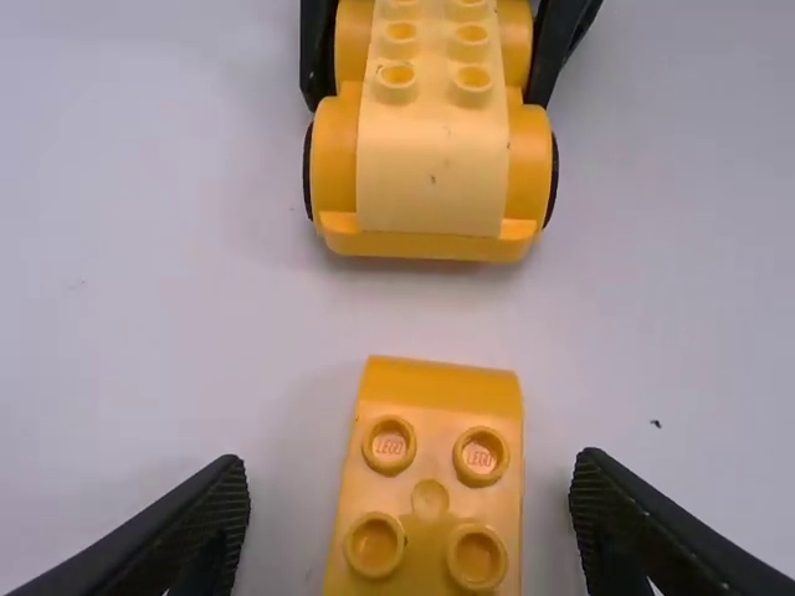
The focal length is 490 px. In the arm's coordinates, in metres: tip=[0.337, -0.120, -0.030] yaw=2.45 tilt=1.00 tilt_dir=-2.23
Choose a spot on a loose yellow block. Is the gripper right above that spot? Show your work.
Loose yellow block: at (429, 499)
Going straight down, the gripper lands at: (410, 478)
Error right in the picture ≈ 0.004 m
Error up in the picture ≈ -0.006 m
Picture right, in the arm's axes = (cos(yaw), sin(yaw)) = (cos(2.45), sin(2.45)) = (-0.770, 0.638)
Picture up, in the arm's axes = (-sin(yaw), cos(yaw)) = (-0.638, -0.770)
Move = error right · picture right + error up · picture up = 0.004 · (-0.770, 0.638) + (-0.006) · (-0.638, -0.770) = (0.001, 0.007) m
Goal = tip + move = (0.337, -0.120) + (0.001, 0.007) = (0.338, -0.113) m
Distance to move = √(0.001² + 0.007²) = 0.007 m
Lined up (within 0.02 m)? 0.007 < 0.02, so yes
